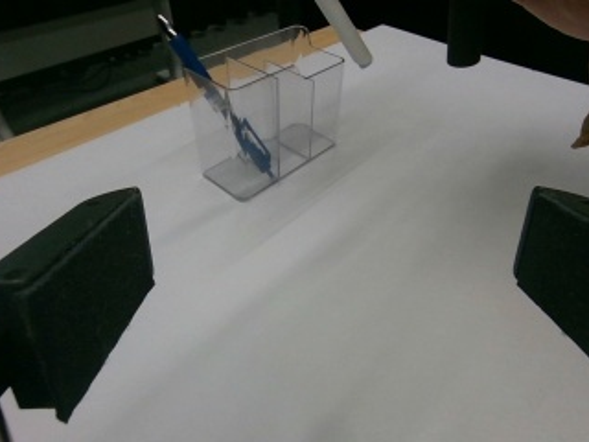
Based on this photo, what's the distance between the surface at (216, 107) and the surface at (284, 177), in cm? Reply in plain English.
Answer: From the surface at (216, 107) to the surface at (284, 177) it is 9.6 centimetres.
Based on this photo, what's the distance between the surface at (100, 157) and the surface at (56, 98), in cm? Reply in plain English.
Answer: From the surface at (100, 157) to the surface at (56, 98) it is 180.7 centimetres.
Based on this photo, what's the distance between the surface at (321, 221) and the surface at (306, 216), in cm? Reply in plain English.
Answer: From the surface at (321, 221) to the surface at (306, 216) it is 1.4 centimetres.
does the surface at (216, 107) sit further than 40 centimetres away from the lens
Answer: No.
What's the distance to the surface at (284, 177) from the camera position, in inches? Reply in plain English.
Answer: The camera sees the surface at (284, 177) at a depth of 14.3 inches.
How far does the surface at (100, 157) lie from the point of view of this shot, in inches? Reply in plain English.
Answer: Seen from the camera, the surface at (100, 157) lies at a depth of 15.3 inches.
